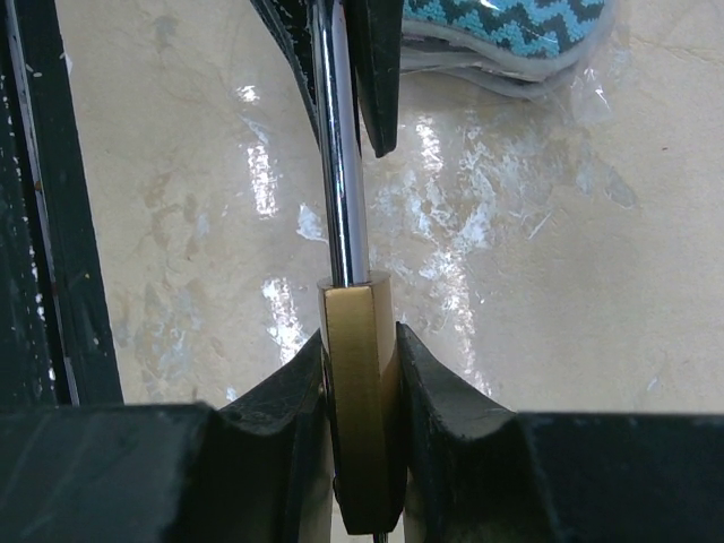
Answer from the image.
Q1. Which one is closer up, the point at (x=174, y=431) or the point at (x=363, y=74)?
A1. The point at (x=174, y=431)

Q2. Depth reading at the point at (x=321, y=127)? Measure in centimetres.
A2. Approximately 10.0 cm

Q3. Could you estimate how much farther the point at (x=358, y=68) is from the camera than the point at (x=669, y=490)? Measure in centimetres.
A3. Approximately 7.9 cm

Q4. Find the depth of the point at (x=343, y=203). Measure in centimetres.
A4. Approximately 10.1 cm

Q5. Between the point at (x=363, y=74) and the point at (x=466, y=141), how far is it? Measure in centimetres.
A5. Approximately 17.7 cm

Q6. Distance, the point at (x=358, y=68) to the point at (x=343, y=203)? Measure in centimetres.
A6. Approximately 3.5 cm

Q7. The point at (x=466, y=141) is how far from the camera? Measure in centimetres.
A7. Approximately 27.2 cm

